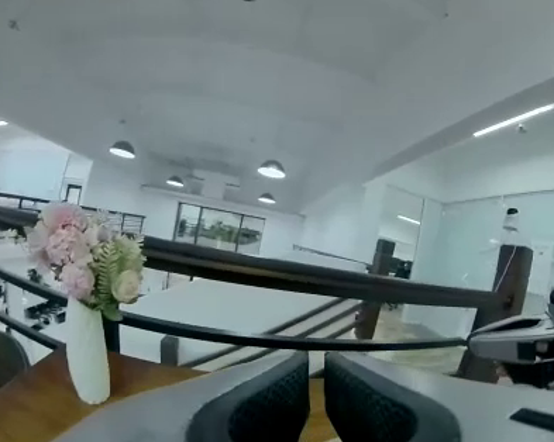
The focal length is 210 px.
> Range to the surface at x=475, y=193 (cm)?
241 cm
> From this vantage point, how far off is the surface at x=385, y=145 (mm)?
2184 mm
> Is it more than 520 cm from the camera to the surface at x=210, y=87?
No
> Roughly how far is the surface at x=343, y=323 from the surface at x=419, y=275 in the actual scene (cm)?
191 cm
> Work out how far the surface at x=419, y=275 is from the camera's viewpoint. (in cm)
293 cm
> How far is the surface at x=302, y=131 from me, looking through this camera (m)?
4.11 m
